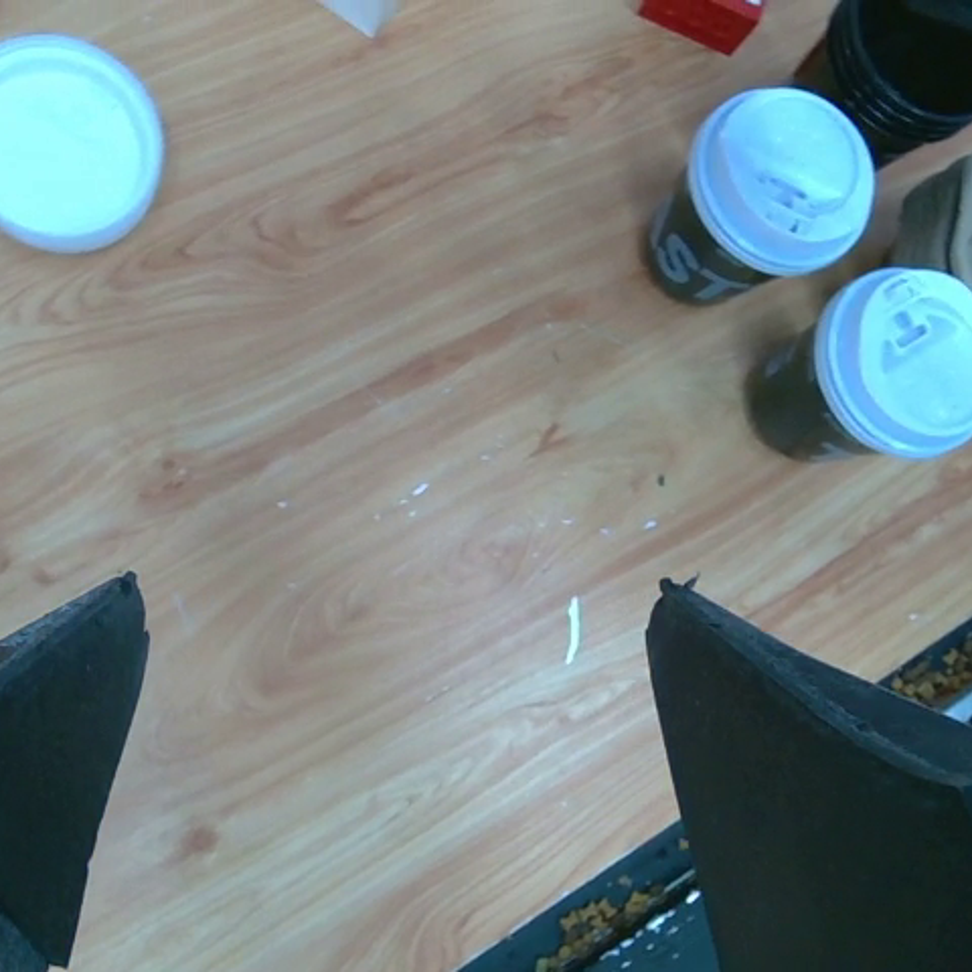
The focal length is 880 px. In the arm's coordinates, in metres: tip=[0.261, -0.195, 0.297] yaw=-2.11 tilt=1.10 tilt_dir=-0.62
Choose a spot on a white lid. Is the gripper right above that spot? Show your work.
White lid: pixel (51, 110)
Going straight down, the gripper lands at: (300, 647)
Gap right in the picture ≈ -0.125 m
Gap up in the picture ≈ 0.239 m
Picture right, in the arm's axes = (cos(yaw), sin(yaw)) = (cos(-2.11), sin(-2.11)) = (-0.513, -0.858)
Picture up, in the arm's axes = (-sin(yaw), cos(yaw)) = (0.858, -0.513)
Move = gap right · picture right + gap up · picture up = -0.125 · (-0.513, -0.858) + 0.239 · (0.858, -0.513) = (0.269, -0.015) m
New position = tip + move = (0.261, -0.195) + (0.269, -0.015) = (0.530, -0.210) m
Distance to move = √(0.269² + (-0.015)²) = 0.269 m
Lined up (within 0.02 m)? 0.269 ≥ 0.02, so no
